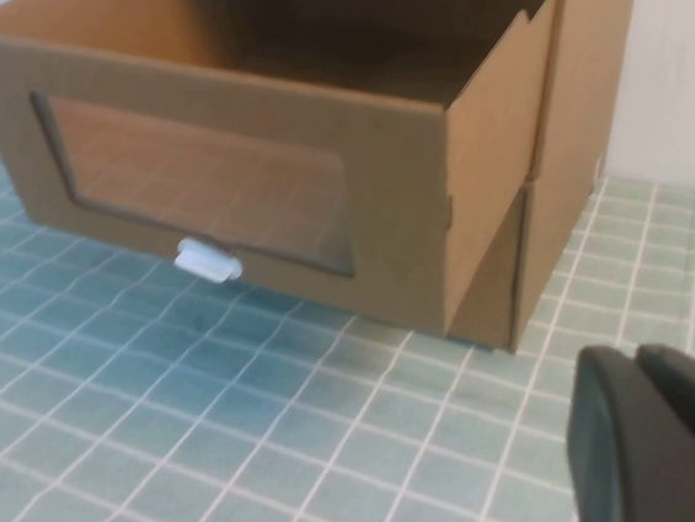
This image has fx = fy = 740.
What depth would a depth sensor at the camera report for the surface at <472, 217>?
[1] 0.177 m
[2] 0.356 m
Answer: 2
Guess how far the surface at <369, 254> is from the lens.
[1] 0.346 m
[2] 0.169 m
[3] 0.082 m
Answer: 1
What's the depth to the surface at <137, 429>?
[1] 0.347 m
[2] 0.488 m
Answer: 2
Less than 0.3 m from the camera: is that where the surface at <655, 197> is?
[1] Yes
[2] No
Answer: 2
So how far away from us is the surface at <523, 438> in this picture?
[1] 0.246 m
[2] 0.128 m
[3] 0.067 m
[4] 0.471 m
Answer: 4
